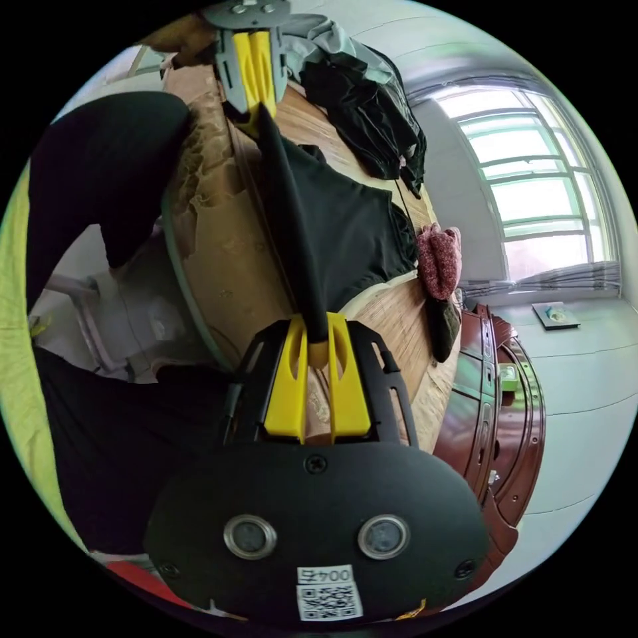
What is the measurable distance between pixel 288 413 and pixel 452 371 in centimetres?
96.7

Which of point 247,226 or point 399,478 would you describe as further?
point 247,226

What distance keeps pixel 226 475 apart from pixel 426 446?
0.65m

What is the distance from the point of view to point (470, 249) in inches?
57.93

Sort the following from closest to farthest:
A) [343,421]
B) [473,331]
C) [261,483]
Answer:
[261,483], [343,421], [473,331]

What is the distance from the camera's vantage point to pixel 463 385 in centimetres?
71.5

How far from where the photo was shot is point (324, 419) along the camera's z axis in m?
0.27

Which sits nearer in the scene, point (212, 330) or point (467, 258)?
point (212, 330)

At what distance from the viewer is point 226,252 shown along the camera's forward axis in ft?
0.66

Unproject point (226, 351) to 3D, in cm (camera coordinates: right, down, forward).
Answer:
(-14.5, 4.4, 26.7)

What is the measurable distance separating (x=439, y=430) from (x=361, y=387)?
71.7 centimetres

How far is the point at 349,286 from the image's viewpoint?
0.30m

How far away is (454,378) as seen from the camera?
737 millimetres

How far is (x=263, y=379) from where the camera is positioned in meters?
0.08

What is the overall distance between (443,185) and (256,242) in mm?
2193

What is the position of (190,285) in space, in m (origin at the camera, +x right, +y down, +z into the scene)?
(-0.202, -0.059, 0.246)

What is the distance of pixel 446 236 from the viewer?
0.53 meters

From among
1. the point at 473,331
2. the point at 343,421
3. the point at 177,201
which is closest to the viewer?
the point at 343,421

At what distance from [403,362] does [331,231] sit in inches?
15.71

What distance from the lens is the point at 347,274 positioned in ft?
1.00

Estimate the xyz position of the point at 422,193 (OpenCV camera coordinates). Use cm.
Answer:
(72.6, -91.3, 99.2)

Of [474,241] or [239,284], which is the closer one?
[239,284]
